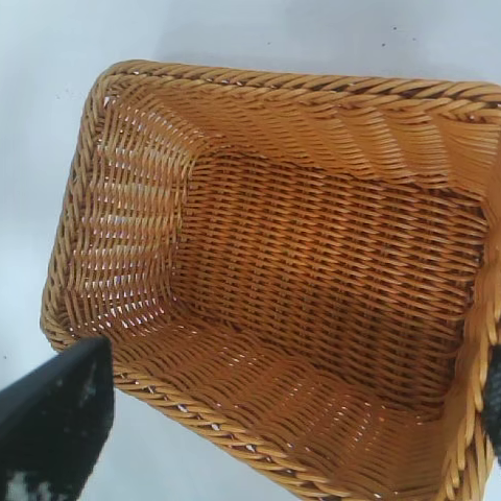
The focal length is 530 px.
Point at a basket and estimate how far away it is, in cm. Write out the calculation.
Position in the image: (317, 82)
Edges: (251, 466), (337, 76)
Span in pixels = sqrt((337 - 251)^2 + (466 - 76)^2) = 399 px
Physical span ≈ 18.2 cm
Depth = focal length * physical span / span in pixels = 530 * 18.2 / 399 = 24.2 cm
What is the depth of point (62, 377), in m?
0.096
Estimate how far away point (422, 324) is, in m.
0.294
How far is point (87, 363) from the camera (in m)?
0.104
